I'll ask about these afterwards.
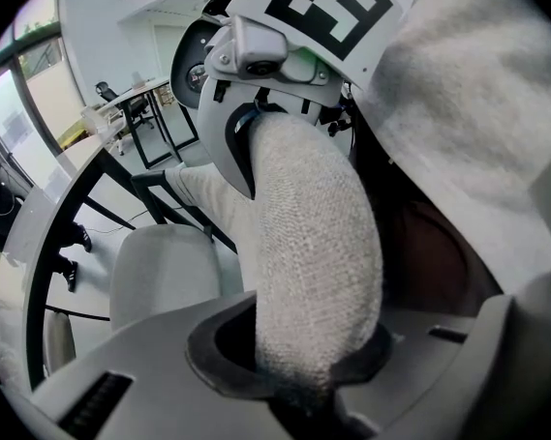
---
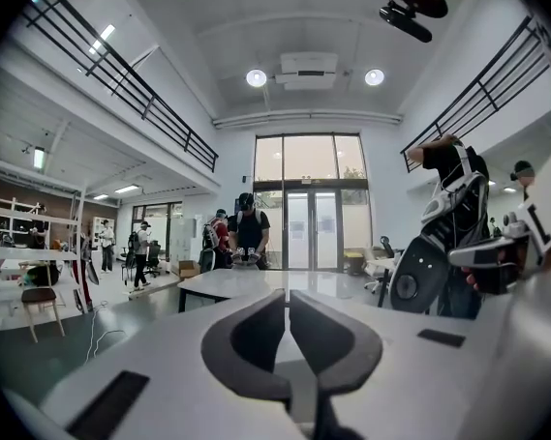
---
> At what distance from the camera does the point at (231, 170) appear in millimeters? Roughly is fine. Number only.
4415
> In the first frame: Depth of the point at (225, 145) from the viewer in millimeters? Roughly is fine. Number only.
125
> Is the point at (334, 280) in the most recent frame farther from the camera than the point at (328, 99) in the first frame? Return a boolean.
True
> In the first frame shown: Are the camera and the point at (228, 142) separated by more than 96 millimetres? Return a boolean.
True
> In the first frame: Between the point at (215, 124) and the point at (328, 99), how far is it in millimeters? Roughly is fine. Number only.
111
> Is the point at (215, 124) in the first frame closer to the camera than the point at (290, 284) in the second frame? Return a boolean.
True
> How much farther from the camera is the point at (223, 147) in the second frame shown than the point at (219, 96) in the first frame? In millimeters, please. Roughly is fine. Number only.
4465
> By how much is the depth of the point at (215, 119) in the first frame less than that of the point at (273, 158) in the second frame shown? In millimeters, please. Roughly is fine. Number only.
4476
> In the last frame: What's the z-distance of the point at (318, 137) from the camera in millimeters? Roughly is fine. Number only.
4519
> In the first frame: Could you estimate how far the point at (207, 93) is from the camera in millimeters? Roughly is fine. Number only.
99
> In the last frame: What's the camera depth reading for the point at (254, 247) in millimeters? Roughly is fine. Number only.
1780
